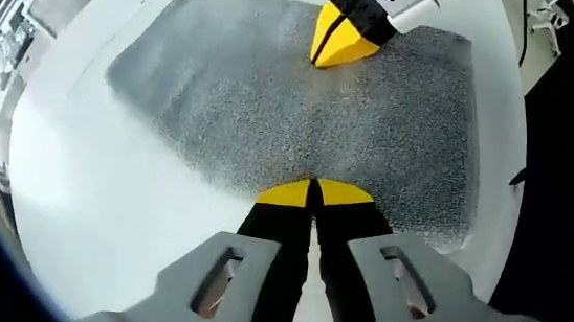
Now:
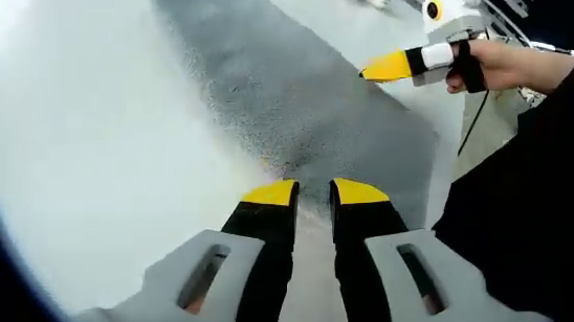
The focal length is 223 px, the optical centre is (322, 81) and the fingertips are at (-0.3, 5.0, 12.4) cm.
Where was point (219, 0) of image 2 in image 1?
[162, 34]
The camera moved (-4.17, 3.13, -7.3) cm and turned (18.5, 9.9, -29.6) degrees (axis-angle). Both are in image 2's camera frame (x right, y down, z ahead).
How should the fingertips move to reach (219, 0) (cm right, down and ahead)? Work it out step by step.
Match in image 1: (162, 34)
Lens distortion: too large to triangulate
Estimated depth ≈ 26.6 cm
Right of the camera ≈ -14.1 cm
Down from the camera ≈ -11.0 cm
From the fingertips = (right, down, depth) − fingertips = (-14.1, -11.0, 26.6) − (-0.3, 5.0, 12.4) = (-13.8, -16.0, 14.2) cm
If I closed now, would that point be between the fingertips? no
